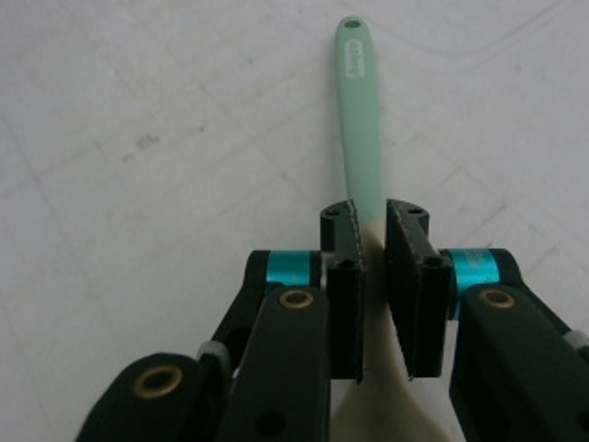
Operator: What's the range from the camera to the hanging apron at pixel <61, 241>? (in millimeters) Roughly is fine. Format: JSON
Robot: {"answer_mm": null}
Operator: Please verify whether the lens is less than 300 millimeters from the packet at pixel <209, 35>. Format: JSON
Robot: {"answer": null}
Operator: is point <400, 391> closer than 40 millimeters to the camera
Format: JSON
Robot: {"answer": false}
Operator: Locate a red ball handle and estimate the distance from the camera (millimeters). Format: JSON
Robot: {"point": null, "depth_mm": null}
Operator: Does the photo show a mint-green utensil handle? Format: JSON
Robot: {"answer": true}
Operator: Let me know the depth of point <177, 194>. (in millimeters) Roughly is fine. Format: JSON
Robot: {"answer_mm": 141}
